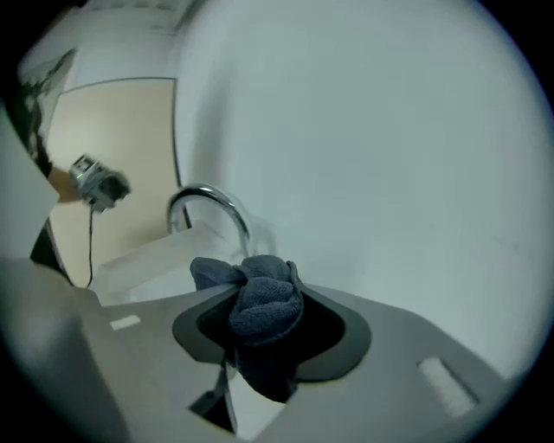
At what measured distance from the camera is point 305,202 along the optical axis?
19.0cm

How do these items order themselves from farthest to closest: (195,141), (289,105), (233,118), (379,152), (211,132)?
(195,141)
(211,132)
(233,118)
(289,105)
(379,152)

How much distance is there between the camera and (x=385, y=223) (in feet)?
0.399

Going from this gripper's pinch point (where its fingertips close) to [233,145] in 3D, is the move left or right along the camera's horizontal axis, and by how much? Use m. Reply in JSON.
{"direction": "left", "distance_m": 0.095}

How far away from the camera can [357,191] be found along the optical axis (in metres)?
0.136

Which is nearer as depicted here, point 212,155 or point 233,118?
point 233,118

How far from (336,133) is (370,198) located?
0.289ft

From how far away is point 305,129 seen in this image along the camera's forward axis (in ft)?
0.525

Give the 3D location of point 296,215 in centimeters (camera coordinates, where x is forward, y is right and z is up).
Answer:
(20.9, 3.3, 0.7)

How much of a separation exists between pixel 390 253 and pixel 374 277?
0.041 metres

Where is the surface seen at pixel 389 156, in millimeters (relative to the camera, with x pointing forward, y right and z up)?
(104, 119, 67)

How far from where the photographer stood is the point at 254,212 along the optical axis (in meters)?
0.285

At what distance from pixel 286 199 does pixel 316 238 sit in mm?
79

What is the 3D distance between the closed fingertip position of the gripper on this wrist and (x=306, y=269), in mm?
133

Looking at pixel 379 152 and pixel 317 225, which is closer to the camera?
pixel 379 152

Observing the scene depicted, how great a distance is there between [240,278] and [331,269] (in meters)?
0.150

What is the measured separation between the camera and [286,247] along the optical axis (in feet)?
0.798

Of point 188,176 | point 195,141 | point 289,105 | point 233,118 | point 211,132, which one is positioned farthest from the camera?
point 188,176

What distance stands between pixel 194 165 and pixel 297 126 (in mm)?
512

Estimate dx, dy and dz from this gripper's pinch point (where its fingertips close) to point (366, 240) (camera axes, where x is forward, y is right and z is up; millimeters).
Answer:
(34, 118, 27)

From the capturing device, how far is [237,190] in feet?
1.026

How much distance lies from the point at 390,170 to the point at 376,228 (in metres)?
0.066

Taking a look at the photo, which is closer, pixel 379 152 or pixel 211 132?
pixel 379 152

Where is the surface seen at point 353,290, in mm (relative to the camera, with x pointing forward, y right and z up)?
(165, 117, -106)

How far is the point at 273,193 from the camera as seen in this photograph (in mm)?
233

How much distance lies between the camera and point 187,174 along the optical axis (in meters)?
0.587

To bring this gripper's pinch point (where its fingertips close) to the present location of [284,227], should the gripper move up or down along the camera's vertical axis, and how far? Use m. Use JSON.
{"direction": "up", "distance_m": 0.038}
